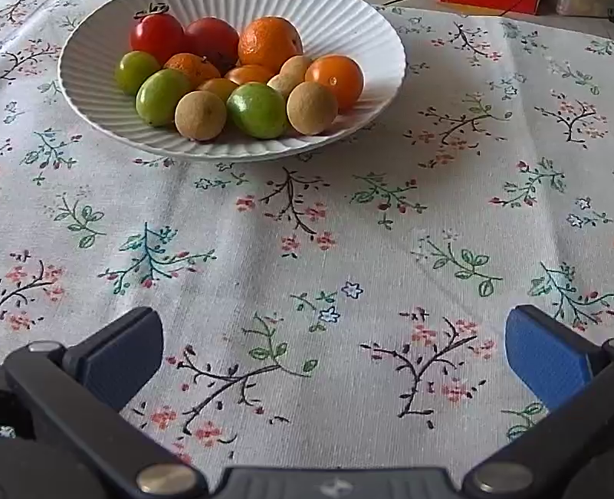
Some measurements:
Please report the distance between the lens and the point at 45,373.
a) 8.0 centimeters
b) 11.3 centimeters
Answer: a
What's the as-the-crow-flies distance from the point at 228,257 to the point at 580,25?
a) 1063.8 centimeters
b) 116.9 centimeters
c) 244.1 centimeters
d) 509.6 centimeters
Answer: b
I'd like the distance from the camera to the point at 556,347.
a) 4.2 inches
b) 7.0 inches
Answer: a
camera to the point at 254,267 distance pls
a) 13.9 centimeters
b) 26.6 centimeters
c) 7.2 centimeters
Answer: b
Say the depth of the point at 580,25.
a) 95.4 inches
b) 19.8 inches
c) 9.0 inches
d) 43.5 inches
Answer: d
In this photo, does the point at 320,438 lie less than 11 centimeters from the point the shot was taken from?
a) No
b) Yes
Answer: a
